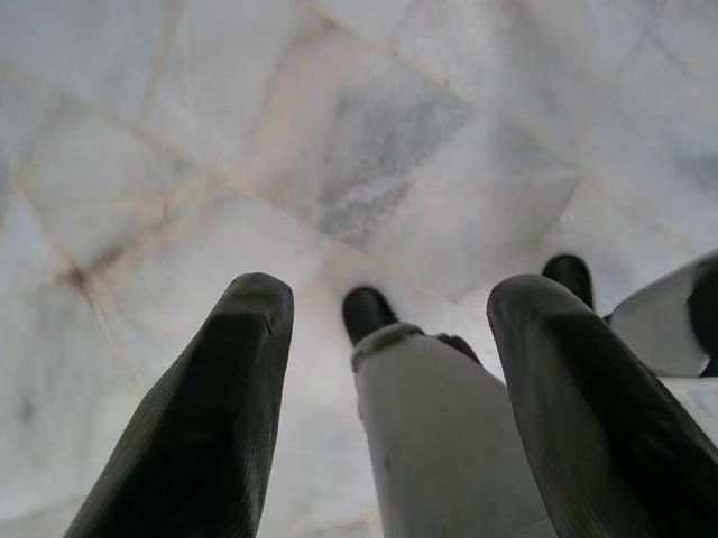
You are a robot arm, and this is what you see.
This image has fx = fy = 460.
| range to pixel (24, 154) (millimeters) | 605 |
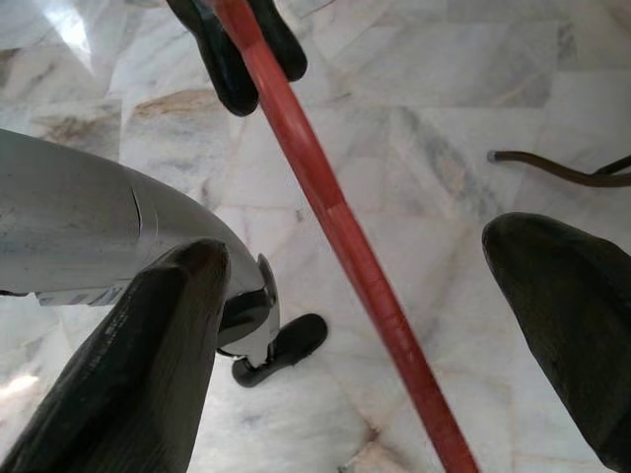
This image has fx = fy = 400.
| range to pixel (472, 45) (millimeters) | 1049 |
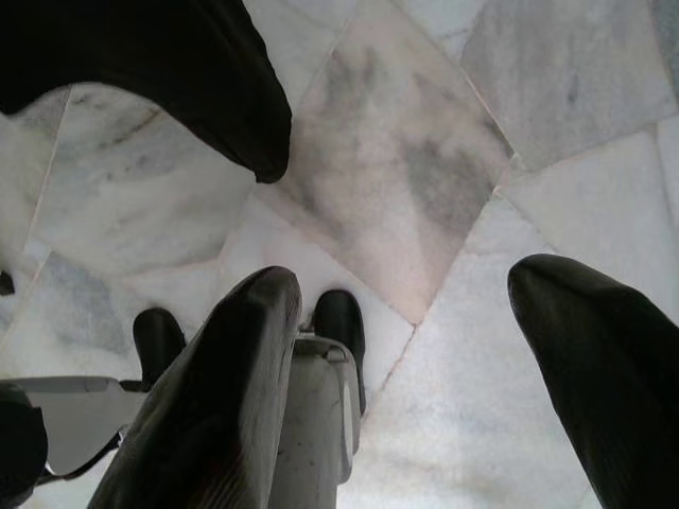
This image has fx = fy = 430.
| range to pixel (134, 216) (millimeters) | 666 |
